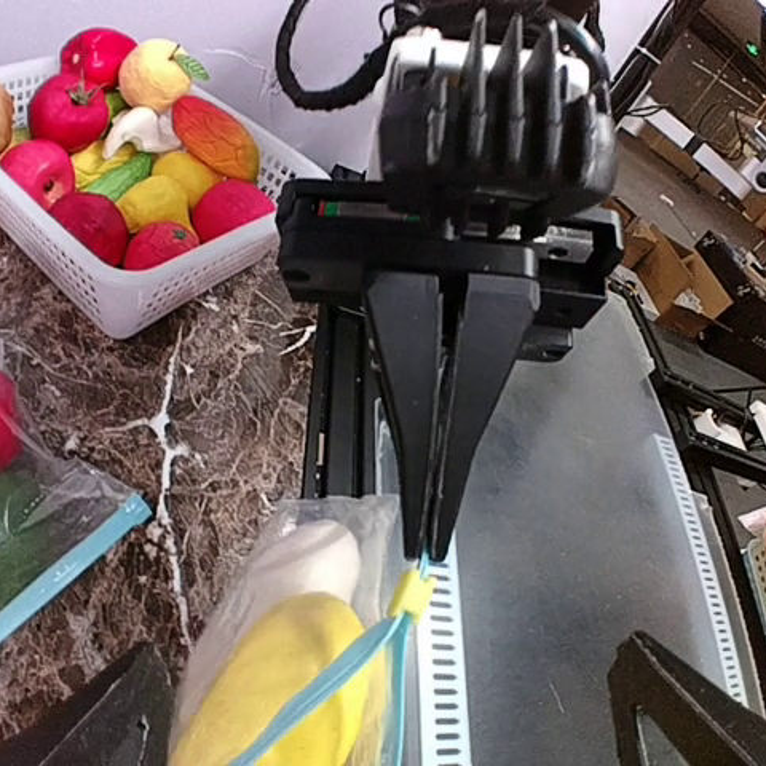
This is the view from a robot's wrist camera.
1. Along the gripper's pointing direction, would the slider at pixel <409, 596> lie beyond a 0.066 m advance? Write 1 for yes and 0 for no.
0
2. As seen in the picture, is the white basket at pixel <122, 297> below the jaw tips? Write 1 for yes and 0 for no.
0
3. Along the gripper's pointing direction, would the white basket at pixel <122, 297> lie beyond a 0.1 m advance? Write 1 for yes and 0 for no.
1
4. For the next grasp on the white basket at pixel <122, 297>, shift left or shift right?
left
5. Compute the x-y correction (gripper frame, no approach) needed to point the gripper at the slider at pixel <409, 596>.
right: 0.005 m and down: 0.022 m
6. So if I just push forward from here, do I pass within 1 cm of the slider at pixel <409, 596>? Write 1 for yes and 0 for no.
0
